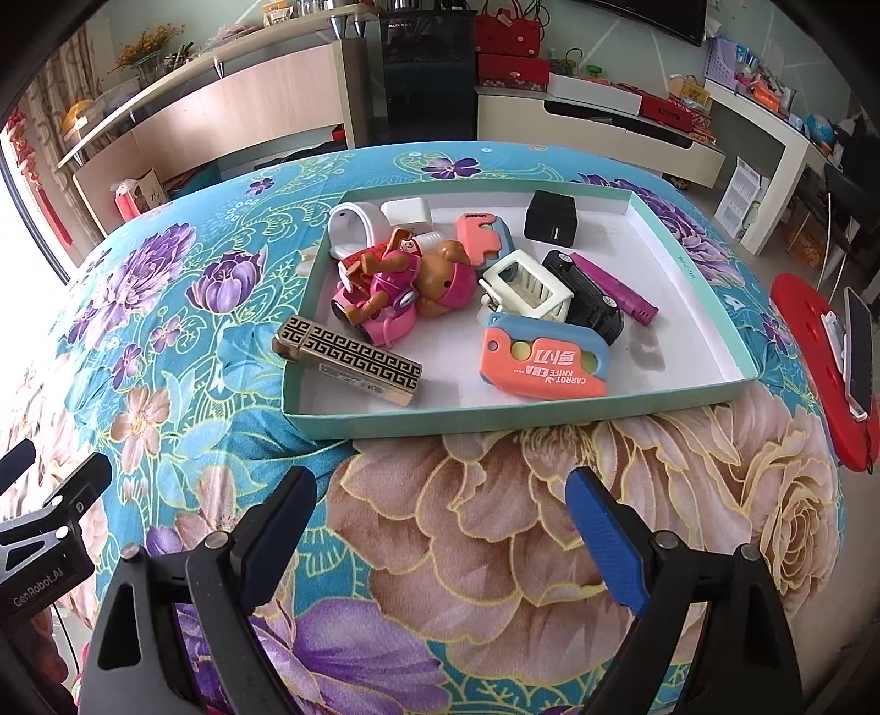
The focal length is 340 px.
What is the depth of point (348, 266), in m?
0.195
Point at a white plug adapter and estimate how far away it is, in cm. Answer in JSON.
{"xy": [527, 286], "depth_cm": 20.2}
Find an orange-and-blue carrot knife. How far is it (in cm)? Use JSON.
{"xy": [544, 358], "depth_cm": 16.7}
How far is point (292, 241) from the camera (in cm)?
27.9
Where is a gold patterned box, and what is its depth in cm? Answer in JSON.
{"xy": [346, 358], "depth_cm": 16.7}
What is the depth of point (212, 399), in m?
0.190
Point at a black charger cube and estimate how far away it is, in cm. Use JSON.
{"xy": [550, 218], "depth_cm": 24.0}
